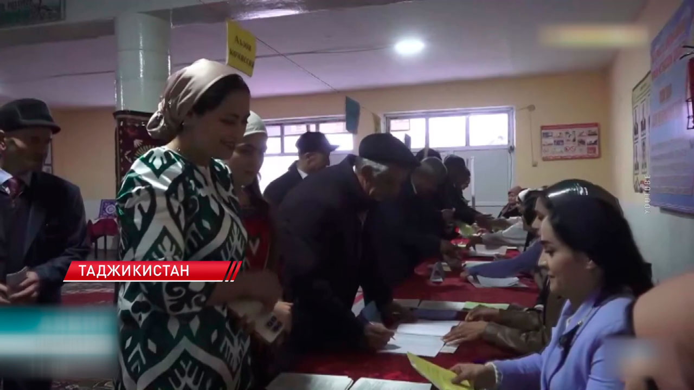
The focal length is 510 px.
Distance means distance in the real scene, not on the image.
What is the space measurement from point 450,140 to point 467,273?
4623 mm

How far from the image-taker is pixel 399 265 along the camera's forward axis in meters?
2.21

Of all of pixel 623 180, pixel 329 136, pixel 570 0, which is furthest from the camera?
pixel 329 136

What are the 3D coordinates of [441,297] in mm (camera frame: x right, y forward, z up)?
(369, 2004, -399)

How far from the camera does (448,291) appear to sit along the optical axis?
2121 mm

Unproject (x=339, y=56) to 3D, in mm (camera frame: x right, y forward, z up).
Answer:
(-73, 5148, 1393)

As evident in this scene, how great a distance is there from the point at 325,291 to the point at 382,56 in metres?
4.22

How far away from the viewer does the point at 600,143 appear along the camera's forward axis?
6.07 meters

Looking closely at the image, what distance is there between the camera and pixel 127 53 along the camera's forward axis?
2494mm

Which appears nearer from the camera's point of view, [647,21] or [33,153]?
[33,153]

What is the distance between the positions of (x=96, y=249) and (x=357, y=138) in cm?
579

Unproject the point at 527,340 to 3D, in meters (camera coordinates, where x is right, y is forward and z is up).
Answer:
(0.48, 1.36, -0.39)

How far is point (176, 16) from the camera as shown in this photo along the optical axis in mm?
2566

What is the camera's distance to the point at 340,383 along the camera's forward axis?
1.08 m

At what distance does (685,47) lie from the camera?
1833mm

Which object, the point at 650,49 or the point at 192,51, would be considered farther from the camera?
the point at 192,51

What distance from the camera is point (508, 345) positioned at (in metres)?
1.35

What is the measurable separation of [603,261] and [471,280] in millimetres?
1485

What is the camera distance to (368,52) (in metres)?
5.02

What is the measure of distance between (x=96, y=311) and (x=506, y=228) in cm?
306

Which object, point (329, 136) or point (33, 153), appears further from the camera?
point (329, 136)

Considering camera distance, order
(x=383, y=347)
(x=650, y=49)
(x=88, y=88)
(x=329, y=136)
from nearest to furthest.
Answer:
(x=383, y=347)
(x=650, y=49)
(x=88, y=88)
(x=329, y=136)

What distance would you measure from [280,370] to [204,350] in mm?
376
